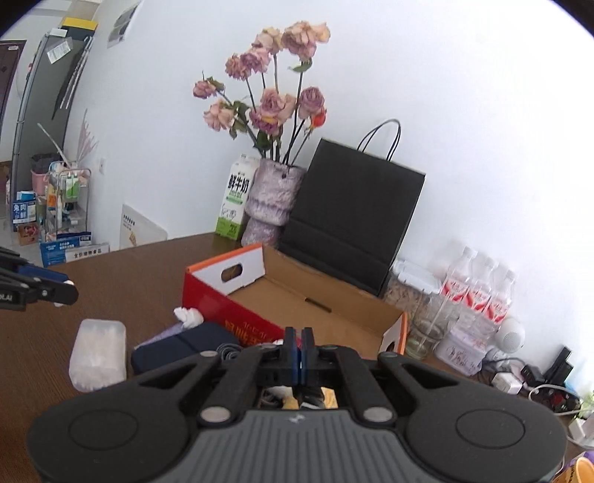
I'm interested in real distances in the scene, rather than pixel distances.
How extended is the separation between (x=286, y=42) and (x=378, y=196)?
1.162 feet

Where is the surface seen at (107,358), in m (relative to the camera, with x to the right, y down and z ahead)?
(-0.197, 0.093, 0.226)

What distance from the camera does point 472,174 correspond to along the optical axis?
52.2cm

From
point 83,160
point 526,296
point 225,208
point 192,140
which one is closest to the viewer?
point 526,296

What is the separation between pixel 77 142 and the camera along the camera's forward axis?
1423 millimetres

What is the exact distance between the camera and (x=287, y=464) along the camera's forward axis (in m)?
0.041

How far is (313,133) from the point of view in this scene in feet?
2.227

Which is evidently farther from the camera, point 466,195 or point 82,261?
point 466,195

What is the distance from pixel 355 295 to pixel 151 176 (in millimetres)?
1014

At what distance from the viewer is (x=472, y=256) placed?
524mm

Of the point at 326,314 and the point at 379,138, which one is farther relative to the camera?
the point at 379,138

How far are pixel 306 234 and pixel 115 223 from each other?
3.977ft

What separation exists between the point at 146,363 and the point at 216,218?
0.702m

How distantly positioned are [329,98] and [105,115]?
147.1 centimetres

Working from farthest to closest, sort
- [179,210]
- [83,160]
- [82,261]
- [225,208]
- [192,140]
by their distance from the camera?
[83,160] → [179,210] → [192,140] → [225,208] → [82,261]

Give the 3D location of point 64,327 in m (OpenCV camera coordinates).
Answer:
(-0.323, 0.081, 0.272)

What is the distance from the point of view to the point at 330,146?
1.864 ft

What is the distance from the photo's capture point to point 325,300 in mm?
558

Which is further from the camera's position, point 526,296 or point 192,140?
point 192,140

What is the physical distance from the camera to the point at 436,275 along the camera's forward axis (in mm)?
611

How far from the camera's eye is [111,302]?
0.360 metres

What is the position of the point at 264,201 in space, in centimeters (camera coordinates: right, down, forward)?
(-8.2, -16.2, 64.5)

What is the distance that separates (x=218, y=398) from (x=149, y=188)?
1236mm
